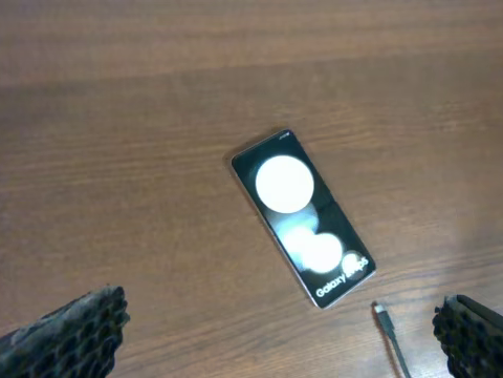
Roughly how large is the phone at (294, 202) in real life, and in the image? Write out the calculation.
Real size: about 16.6 cm
Opposite edges: (258, 142), (349, 291)
Apparent size = sqrt((349 - 258)^2 + (291 - 142)^2) = 175 px
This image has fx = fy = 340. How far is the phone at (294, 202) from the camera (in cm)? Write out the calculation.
Distance = focal length * real size / apparent size = 340 * 16.6 / 175 = 32.3 cm
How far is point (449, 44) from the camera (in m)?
0.42
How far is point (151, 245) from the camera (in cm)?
30.1
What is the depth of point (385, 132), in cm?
37.3
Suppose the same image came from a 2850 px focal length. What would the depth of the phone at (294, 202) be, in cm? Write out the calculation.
Distance = focal length * real size / apparent size = 2850 * 16.6 / 175 = 270.3 cm
